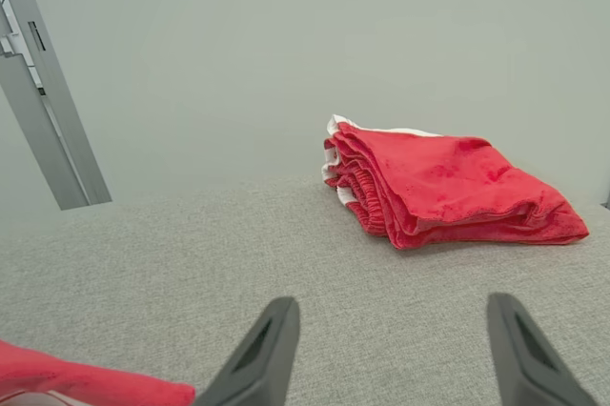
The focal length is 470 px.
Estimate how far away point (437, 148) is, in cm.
37.9
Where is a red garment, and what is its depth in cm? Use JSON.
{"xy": [433, 189], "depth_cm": 33.2}
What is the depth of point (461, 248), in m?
0.332
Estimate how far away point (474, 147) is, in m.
0.413
